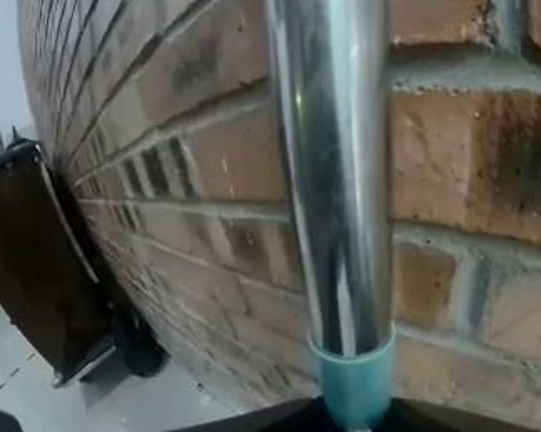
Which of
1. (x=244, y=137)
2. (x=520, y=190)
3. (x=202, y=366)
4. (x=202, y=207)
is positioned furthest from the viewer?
(x=202, y=366)

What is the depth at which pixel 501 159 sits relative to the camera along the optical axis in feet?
0.192

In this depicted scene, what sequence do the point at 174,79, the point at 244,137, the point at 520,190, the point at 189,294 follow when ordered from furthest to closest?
1. the point at 189,294
2. the point at 174,79
3. the point at 244,137
4. the point at 520,190

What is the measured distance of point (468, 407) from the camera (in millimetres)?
96

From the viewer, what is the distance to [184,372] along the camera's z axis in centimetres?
98.6

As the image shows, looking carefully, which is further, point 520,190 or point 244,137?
point 244,137

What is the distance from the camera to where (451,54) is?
0.061 metres

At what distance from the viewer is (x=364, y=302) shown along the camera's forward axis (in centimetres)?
6.7

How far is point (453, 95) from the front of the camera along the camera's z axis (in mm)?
65

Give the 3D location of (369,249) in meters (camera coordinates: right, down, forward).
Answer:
(0.027, 0.009, 0.066)

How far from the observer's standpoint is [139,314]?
1.121 meters

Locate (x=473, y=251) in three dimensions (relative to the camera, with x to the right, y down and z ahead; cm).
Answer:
(7.5, 1.0, 7.4)

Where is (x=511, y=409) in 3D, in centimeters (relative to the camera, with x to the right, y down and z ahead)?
(13.4, 11.1, 7.2)

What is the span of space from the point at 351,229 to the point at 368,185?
1.2cm

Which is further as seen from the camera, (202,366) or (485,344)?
(202,366)

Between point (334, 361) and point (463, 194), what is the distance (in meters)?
0.074

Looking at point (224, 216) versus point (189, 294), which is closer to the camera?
point (224, 216)

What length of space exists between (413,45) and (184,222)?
0.747 feet

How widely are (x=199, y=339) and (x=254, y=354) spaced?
229mm

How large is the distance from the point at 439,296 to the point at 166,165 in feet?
0.749

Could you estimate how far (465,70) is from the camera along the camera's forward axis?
0.060 m

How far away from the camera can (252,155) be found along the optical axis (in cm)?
14.5

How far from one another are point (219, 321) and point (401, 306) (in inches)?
10.51
